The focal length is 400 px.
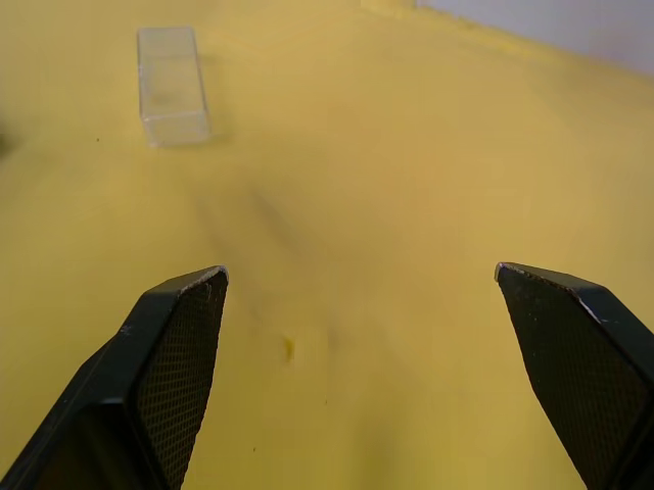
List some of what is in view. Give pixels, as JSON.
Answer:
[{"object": "clear cover", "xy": [173, 87]}]

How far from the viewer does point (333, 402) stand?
141 mm

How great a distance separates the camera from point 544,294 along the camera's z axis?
8.1 cm

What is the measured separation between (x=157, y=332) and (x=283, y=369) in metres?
0.090

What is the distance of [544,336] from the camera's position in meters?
0.082

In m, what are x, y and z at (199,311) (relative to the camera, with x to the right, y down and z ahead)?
(-0.027, 0.015, 0.082)

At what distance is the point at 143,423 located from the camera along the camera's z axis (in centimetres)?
5.8

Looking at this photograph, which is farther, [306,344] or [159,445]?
[306,344]

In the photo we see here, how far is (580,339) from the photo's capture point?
0.070 m

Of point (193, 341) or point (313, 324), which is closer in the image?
point (193, 341)

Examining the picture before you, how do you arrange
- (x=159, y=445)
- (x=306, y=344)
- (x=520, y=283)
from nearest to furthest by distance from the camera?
(x=159, y=445) → (x=520, y=283) → (x=306, y=344)

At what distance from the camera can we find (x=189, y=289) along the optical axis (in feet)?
0.251

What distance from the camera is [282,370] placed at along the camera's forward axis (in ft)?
0.481

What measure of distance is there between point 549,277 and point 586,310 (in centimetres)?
1.4

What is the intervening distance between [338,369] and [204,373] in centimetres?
7.5

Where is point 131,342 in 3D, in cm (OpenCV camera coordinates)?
(-3.1, 1.6, 6.3)

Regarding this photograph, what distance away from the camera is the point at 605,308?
68 mm
